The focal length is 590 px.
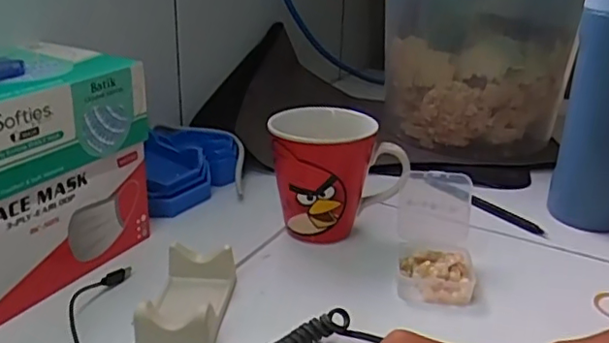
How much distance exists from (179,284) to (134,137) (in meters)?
0.12

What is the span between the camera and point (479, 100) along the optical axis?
641 millimetres

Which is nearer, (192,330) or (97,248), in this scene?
(192,330)

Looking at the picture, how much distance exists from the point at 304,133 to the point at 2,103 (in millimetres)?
243

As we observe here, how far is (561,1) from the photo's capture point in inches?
26.64

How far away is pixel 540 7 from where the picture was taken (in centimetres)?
68.0

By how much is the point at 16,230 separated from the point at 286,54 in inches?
19.23

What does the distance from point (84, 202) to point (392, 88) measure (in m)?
0.40

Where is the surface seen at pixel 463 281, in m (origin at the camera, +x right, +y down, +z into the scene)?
(0.114, 0.079, 0.423)

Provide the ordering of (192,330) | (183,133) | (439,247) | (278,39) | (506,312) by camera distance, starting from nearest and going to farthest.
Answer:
(192,330) → (506,312) → (439,247) → (183,133) → (278,39)

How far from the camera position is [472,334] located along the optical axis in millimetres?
401

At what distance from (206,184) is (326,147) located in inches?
6.42

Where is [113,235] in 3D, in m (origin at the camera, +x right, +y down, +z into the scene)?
(-0.145, 0.049, 0.448)

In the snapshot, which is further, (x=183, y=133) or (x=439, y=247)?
(x=183, y=133)

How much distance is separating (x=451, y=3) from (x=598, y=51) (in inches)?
9.75

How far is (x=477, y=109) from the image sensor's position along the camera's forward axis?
643 mm

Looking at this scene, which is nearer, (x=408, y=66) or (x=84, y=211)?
(x=84, y=211)

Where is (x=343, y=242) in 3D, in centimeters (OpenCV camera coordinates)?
(3.3, 6.0, 49.8)

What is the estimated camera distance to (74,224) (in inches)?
16.20

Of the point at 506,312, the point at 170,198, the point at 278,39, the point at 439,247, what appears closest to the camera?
the point at 506,312

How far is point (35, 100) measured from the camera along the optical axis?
357mm

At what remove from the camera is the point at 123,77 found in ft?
1.36

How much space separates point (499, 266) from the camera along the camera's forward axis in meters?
0.47
